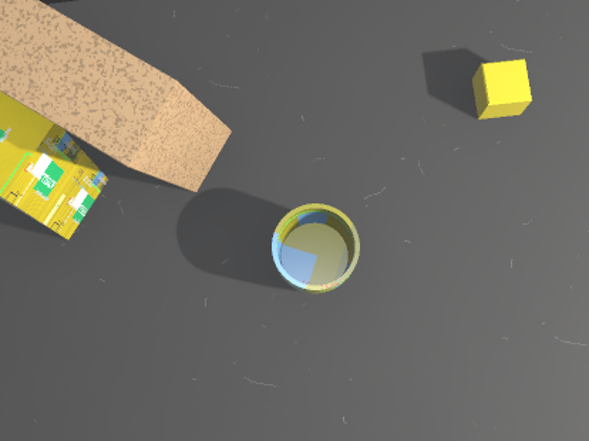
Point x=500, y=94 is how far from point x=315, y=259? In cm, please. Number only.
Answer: 14.9
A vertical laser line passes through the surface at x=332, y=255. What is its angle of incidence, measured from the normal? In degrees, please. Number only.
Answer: 0
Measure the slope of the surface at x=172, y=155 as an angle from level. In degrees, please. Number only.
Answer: 90
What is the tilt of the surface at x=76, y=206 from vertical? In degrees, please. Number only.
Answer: 0
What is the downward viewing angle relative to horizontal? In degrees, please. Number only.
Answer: 78
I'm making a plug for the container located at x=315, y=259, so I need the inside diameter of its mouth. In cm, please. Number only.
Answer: 4.5
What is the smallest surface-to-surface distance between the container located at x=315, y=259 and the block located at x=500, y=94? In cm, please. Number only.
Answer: 11.2
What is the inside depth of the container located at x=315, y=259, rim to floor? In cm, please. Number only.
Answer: 3.2
